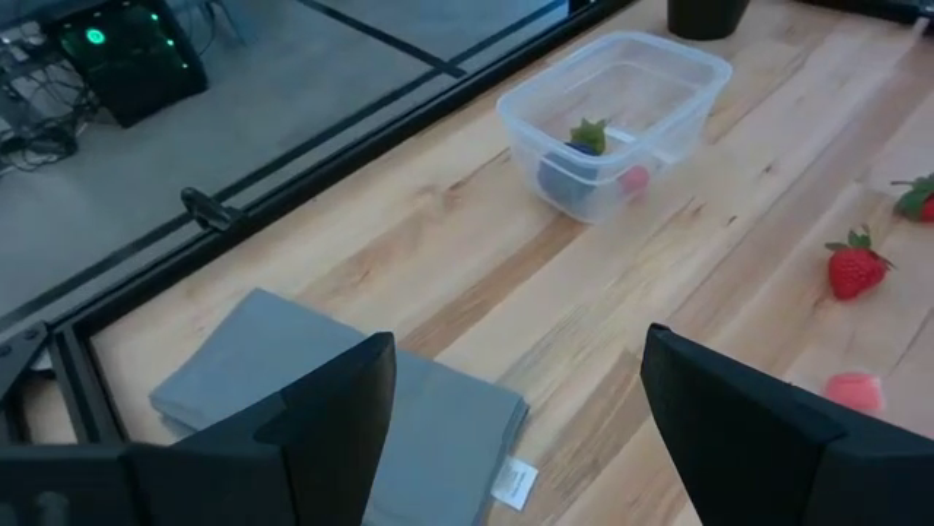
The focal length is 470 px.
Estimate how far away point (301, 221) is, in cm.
44.6
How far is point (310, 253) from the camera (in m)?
0.419
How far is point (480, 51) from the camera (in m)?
2.391
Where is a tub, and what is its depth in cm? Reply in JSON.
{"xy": [664, 73], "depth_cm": 42.0}
